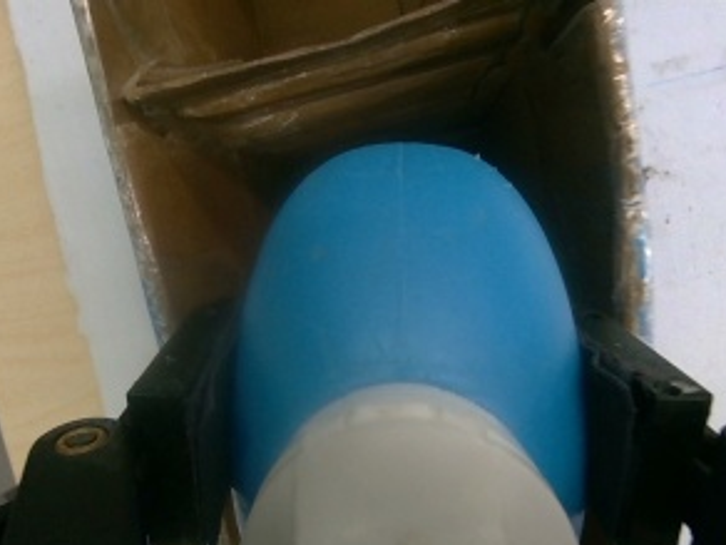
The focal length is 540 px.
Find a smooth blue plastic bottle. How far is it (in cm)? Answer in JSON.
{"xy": [406, 292], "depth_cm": 7.6}
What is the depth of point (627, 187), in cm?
10.3
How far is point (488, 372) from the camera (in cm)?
7.3
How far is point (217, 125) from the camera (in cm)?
16.5
